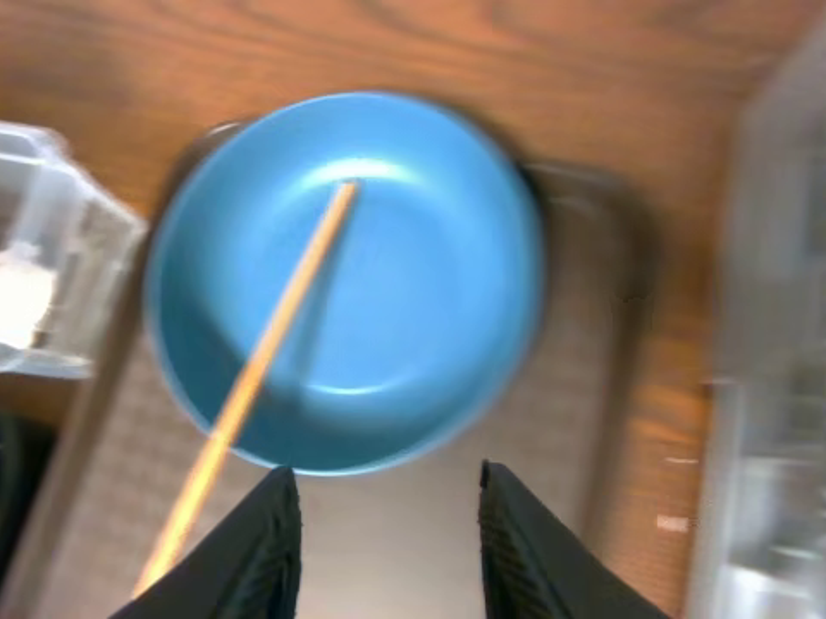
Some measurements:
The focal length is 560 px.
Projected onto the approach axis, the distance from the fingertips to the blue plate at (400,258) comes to twenty-four centimetres.
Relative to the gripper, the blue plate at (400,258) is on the right.
